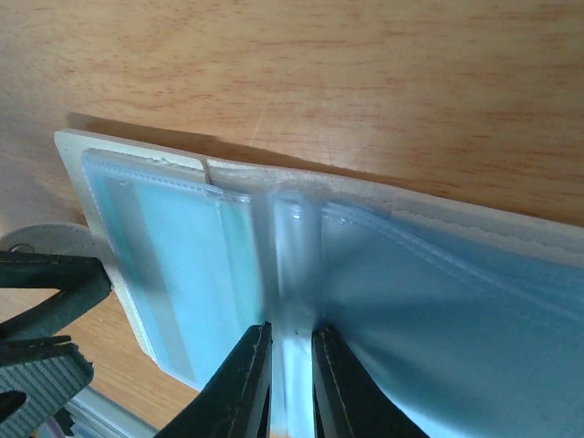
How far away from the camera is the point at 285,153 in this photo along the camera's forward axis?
7.7cm

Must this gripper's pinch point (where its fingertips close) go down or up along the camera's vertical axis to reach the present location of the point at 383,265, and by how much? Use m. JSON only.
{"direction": "up", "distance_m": 0.024}

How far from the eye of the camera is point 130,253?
0.376 feet

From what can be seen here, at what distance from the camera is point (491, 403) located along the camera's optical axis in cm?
7.5

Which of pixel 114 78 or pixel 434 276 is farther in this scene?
pixel 114 78

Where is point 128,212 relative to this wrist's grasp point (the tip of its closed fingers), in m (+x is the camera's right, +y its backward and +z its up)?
(-0.047, -0.008, 0.035)

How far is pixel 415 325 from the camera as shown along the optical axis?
0.246ft

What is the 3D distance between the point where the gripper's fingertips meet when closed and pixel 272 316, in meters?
0.009

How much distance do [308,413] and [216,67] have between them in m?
0.098

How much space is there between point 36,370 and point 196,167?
6.8cm

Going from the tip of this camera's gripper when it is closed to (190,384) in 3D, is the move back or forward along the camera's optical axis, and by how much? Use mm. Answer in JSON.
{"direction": "forward", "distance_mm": 48}

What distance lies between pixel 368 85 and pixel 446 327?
4.9 centimetres

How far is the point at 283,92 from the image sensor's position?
7.0cm

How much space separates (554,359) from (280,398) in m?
0.077

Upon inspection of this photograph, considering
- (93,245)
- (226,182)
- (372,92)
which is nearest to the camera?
(372,92)

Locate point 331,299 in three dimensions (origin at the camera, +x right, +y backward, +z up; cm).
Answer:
(1.0, -8.3, -1.9)

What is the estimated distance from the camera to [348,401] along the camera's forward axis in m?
0.059

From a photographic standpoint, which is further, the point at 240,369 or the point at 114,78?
the point at 114,78

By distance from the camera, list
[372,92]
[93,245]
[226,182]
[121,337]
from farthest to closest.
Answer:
[121,337]
[93,245]
[226,182]
[372,92]

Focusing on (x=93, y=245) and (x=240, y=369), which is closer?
(x=240, y=369)

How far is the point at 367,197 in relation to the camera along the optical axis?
0.069 m

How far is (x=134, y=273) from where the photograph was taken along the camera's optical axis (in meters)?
0.120

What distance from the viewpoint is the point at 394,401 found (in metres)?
0.089

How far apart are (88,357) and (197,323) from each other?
0.487ft

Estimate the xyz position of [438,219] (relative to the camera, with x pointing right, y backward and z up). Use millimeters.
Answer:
(27, -64, -1)

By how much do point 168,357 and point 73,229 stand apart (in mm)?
62

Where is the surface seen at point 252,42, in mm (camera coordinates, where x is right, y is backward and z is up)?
(-7, -68, 33)
